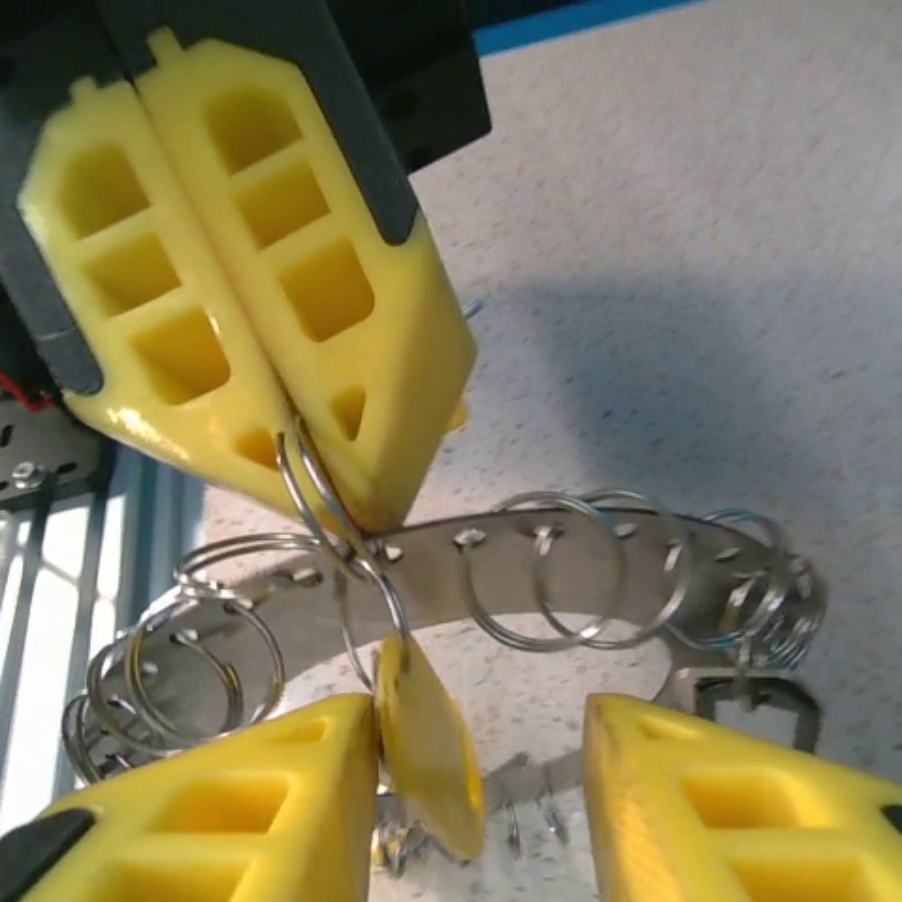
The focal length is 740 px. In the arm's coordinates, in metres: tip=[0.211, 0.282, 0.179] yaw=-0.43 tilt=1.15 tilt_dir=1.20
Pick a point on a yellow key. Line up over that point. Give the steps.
Yellow key: pixel (430, 752)
Spot straight below the gripper: (501, 788)
Offset right in the picture ≈ -0.008 m
Offset up in the picture ≈ 0.000 m
Picture right, in the arm's axes = (cos(yaw), sin(yaw)) = (cos(-0.43), sin(-0.43)) = (0.909, -0.417)
Picture up, in the arm's axes = (-sin(yaw), cos(yaw)) = (0.417, 0.909)
Move = offset right × picture right + offset up × picture up = -0.008 × (0.909, -0.417) + 0.000 × (0.417, 0.909) = (-0.007, 0.003) m
New position = tip + move = (0.211, 0.282) + (-0.007, 0.003) = (0.204, 0.285) m
Distance to move = √((-0.007)² + 0.003²) = 0.008 m
Lined up before moving (within 0.02 m)? 0.008 < 0.02, so yes
